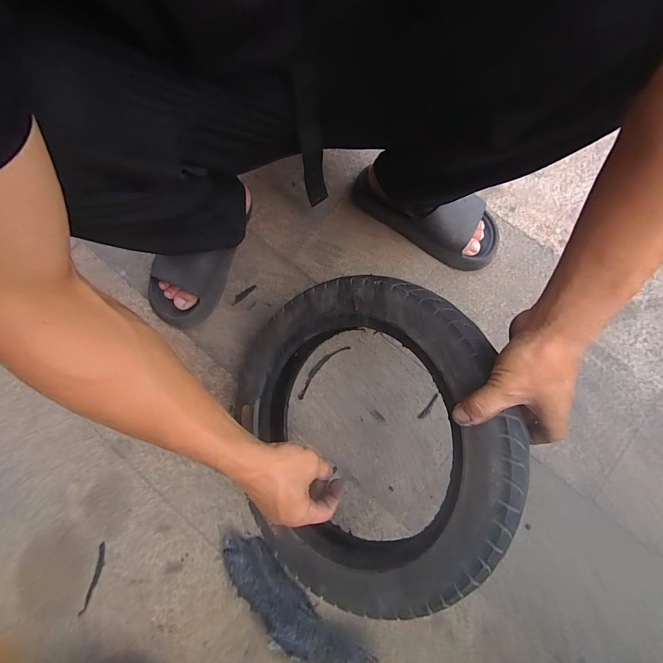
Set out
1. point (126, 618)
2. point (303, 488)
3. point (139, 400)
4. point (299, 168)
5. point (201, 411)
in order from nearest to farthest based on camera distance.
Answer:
1. point (139, 400)
2. point (201, 411)
3. point (303, 488)
4. point (126, 618)
5. point (299, 168)

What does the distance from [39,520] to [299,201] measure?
0.622 m

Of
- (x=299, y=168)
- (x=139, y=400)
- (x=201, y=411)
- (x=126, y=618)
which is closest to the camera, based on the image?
(x=139, y=400)

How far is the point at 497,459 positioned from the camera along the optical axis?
29.9 cm

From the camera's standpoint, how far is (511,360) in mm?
281

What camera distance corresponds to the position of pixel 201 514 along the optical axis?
0.513 meters

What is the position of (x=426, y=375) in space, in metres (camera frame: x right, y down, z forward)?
(0.150, 0.069, 0.557)

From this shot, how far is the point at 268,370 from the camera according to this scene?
47.0 cm

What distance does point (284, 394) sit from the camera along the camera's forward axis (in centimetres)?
49.9

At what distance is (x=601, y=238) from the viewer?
23.5 cm

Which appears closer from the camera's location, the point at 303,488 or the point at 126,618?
the point at 303,488

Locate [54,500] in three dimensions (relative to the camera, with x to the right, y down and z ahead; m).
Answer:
(-0.402, 0.244, 0.509)

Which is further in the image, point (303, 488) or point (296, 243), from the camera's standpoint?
point (296, 243)

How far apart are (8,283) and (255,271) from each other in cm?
40.5

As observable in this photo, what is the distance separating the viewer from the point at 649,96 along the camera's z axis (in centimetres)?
20.8

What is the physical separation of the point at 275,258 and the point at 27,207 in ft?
1.405

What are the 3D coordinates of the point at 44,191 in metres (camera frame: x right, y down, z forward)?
(-0.153, -0.074, 0.187)

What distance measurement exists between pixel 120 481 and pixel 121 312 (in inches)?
14.67

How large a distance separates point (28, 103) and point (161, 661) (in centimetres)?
63.8

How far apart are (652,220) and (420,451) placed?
41.3cm

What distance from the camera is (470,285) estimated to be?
58.9 cm

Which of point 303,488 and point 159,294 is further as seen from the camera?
point 159,294

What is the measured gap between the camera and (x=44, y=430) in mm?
528
